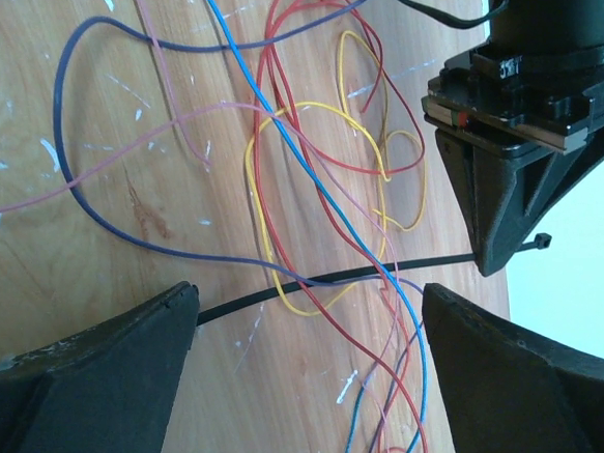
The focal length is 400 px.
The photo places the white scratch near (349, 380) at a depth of 24.4 centimeters.
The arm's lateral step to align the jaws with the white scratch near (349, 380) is 3.0 centimeters right.
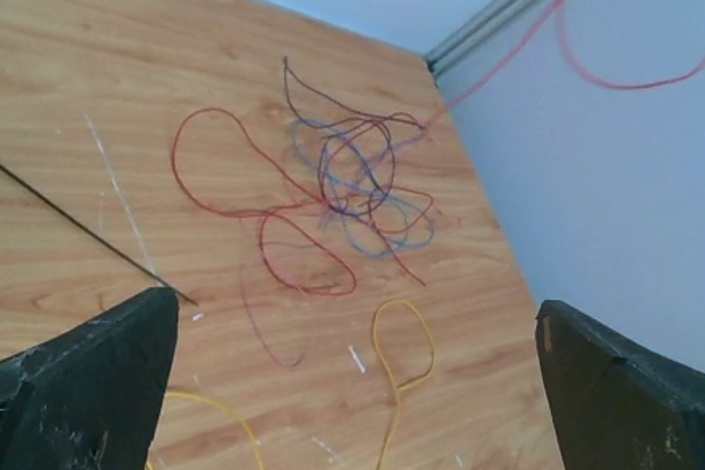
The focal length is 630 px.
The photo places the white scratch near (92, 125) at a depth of 46.2 centimeters.
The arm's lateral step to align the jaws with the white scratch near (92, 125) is 20.1 centimeters left.
